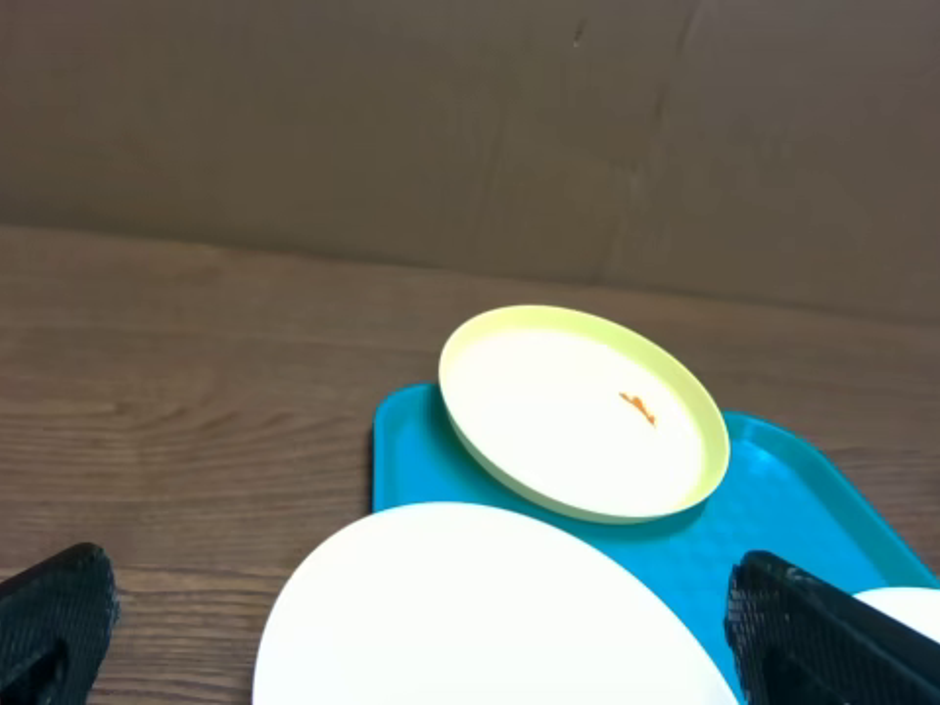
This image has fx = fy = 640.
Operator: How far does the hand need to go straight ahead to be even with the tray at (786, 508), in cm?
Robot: 23.8
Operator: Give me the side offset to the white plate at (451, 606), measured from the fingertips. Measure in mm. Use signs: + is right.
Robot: +13
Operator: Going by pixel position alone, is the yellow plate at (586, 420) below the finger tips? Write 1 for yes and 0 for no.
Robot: 0
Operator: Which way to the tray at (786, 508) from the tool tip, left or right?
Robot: right
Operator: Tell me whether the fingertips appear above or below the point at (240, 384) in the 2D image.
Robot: below
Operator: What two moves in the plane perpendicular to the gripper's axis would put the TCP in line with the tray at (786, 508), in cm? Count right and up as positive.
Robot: (+22.5, -18.4)
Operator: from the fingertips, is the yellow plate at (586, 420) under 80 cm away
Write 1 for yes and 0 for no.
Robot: 1
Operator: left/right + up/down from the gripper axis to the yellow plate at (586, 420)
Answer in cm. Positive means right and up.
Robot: (+10.7, -14.8)
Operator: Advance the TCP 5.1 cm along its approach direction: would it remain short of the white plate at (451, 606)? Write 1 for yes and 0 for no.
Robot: 1
